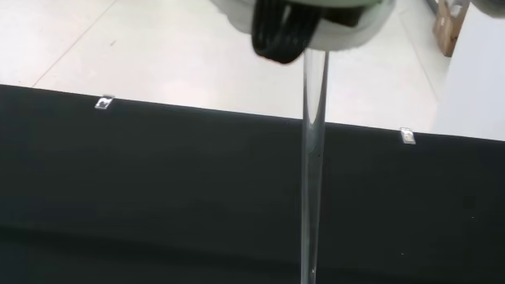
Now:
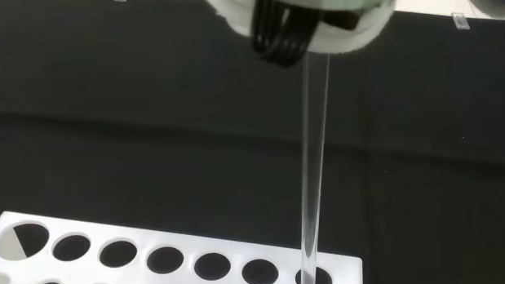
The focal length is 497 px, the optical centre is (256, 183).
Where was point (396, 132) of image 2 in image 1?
[344, 247]
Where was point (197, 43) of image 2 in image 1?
[169, 153]
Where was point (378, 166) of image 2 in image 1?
[326, 281]
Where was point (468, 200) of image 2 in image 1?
out of view
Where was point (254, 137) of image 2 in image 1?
[215, 250]
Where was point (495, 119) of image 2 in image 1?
[433, 235]
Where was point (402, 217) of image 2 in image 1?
out of view
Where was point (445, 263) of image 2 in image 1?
out of view
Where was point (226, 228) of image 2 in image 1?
out of view
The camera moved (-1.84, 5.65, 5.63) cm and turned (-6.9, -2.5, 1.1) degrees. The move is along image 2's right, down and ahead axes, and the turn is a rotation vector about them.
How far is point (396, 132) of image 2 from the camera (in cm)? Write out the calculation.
Same point in image 1: (344, 247)
Lens distortion: small
Without the rotation = (344, 247) rotated by (6.9, 2.5, -1.1) degrees = (366, 185)
Shift in y = 185 − 132 = 53 px
Pixels from centre = 185 − 183 = 2 px
Depth = (focal length × move down − pixels from centre × move ahead) / shift = (497 × 5.65 − 2 × 5.63) / 53 = (2808.05 − 11.26) / 53 = 2796.79 / 53 = 52.8 cm
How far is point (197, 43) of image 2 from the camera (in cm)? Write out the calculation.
Same point in image 1: (169, 153)
Lens distortion: small
Without the rotation = (169, 153) rotated by (6.9, 2.5, -1.1) degrees = (189, 94)
Shift in y = 94 − 43 = 51 px
Pixels from centre = 94 − 183 = -89 px
Depth = (focal length × move down − pixels from centre × move ahead) / shift = (497 × 5.65 − (-89) × 5.63) / 51 = (2808.05 − (-501.07)) / 51 = 3309.12 / 51 = 64.9 cm
